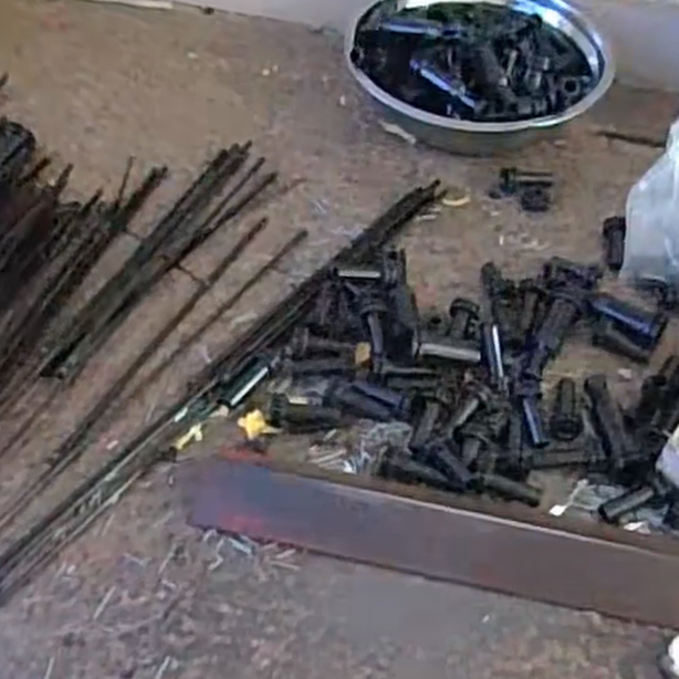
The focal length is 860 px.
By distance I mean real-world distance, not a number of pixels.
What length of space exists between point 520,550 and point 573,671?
61mm

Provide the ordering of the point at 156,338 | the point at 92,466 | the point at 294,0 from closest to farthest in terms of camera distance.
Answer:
the point at 92,466
the point at 156,338
the point at 294,0

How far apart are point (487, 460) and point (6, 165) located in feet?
1.310

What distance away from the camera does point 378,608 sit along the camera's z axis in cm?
42.3

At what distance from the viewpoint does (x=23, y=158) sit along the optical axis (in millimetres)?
630

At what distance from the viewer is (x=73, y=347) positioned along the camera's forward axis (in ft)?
1.724

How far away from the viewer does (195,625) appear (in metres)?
0.421

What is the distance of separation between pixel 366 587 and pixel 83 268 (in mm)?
280

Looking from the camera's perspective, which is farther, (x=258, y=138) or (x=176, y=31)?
(x=176, y=31)

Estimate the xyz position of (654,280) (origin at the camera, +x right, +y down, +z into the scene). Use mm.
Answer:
(209, -39, 559)

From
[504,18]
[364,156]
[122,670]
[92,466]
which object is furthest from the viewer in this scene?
[504,18]

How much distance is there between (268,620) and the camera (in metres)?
0.422

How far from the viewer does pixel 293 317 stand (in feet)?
1.741

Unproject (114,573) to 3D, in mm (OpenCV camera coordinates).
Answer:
(-110, 115, 438)

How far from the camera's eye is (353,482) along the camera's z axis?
457 millimetres

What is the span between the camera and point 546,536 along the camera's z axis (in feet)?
1.411

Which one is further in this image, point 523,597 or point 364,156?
point 364,156

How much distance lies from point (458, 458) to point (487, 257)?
0.572ft

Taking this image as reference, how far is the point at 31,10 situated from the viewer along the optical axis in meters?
0.768

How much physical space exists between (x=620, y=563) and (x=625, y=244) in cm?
23.8

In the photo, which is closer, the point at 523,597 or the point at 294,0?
the point at 523,597

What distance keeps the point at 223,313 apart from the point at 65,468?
0.438ft

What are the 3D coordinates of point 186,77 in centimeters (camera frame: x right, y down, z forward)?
(-12.3, -21.2, 71.1)
